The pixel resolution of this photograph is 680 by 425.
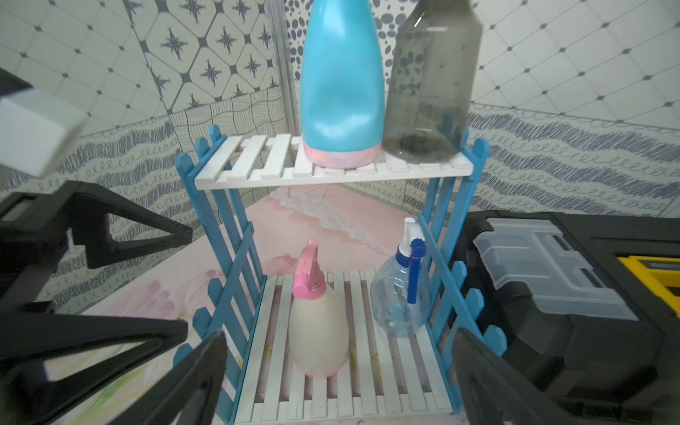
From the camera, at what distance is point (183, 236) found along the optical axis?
0.213 m

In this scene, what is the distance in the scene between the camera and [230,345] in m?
0.360

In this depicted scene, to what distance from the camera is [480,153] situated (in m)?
0.230

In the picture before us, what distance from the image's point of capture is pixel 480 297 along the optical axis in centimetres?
24.4

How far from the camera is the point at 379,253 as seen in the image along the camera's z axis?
20.69 inches

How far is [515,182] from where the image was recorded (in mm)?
479

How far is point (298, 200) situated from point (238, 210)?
34.6 cm

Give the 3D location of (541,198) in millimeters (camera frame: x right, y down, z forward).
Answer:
(400, -16, 464)

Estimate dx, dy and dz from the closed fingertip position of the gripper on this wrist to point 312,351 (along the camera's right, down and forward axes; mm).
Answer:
(-31, 118, 203)

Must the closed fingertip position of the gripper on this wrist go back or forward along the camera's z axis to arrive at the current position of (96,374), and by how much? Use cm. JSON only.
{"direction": "forward", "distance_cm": 3.1}

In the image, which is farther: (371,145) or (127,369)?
(371,145)

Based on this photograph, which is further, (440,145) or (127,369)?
(440,145)

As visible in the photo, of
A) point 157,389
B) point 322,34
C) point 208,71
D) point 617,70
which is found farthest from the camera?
point 208,71

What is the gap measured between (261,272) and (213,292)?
173 mm

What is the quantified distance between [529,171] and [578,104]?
12.0 cm

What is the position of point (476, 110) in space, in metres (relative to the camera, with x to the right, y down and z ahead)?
(0.271, -0.175, 0.462)

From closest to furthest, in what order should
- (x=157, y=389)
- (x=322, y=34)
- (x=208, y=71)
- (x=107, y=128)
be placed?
1. (x=157, y=389)
2. (x=322, y=34)
3. (x=107, y=128)
4. (x=208, y=71)

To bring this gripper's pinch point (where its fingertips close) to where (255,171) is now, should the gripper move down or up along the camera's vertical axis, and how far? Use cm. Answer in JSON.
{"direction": "up", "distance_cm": 8.5}

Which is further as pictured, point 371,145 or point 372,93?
point 371,145

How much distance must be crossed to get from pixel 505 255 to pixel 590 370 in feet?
0.348

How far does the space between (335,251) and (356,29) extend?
0.413m

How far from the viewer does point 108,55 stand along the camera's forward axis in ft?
1.312

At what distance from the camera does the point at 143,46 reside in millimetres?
432

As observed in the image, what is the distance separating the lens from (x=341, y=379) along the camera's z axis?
12.81 inches

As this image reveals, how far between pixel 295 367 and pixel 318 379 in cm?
3.6

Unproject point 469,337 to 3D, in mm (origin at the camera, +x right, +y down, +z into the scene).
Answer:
(47, 44, 85)

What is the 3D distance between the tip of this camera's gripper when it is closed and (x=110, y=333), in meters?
0.115
